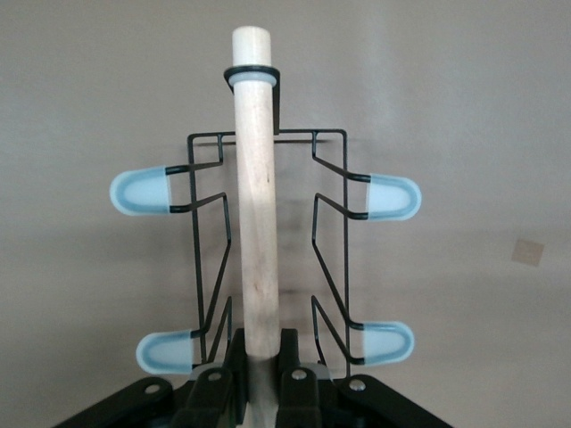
How far is the spot at pixel (541, 45) from me, looking through this camera? Tell me briefly. Answer: That's 32.2 centimeters.
Which of these is closer to the viewer: the spot at pixel (349, 295) or the spot at pixel (172, 361)? Tell me briefly. Answer: Closer: the spot at pixel (172, 361)
Depth to the spot at pixel (103, 68), please. Tell me briefly. Answer: That's 30.9 centimeters.
How far into the scene is the spot at pixel (78, 383), counting from the camera? Tell me briefly. Answer: Its depth is about 33.9 centimeters.
Work out how far the spot at pixel (323, 112) is from the spot at pixel (172, 361). Tell me briefly. Answer: approx 24.6 centimeters
Looking at this photo, what's the depth of the spot at pixel (180, 117)? Tell me briefly. Answer: Close to 31.6 centimeters.
